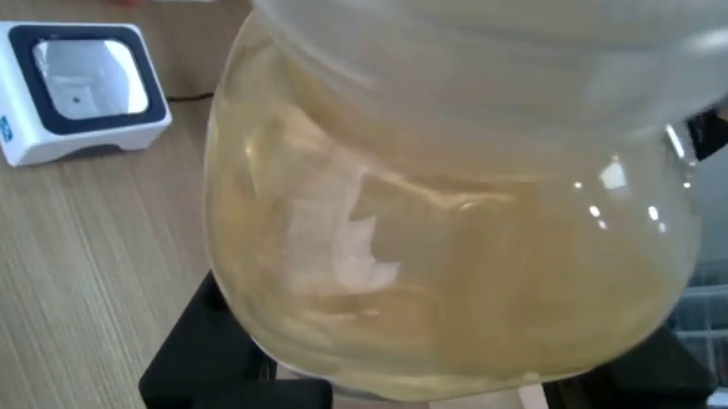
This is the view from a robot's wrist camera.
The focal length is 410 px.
From where this photo was taken, how far away is the scanner at column 66, row 89, in inches? Format: JSON -> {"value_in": 11.9}
From where this photo was taken, how far away is the surface at column 96, row 185, in inches? Format: JSON -> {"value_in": 14.1}
From where this photo was taken, how far away is the surface at column 117, row 257, in inches? Format: JSON -> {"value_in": 14.0}
From where this photo was taken, how far away is the surface at column 29, row 394, in inches? Format: JSON -> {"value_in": 11.4}
From where this photo was taken, how far away is the surface at column 106, row 36, in inches? Format: JSON -> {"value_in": 12.9}
From where this photo was taken, how far away is the surface at column 0, row 373, in inches? Format: JSON -> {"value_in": 11.1}
Give me the range from the camera to the surface at column 74, row 99. (in inches) Format: JSON -> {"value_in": 12.0}
What distance separates the surface at column 50, row 127 from the camera, in inches? Format: JSON -> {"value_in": 11.4}
